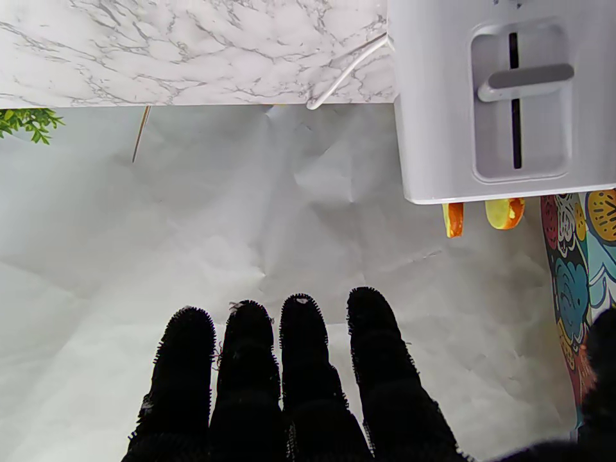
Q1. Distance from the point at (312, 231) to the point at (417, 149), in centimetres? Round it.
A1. Approx. 72 cm.

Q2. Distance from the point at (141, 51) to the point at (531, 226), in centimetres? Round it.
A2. Approx. 111 cm.

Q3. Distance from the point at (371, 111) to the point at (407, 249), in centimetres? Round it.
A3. Approx. 39 cm.

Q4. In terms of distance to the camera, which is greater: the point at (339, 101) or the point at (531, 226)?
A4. The point at (531, 226).

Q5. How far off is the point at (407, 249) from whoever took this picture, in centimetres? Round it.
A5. Approx. 95 cm.

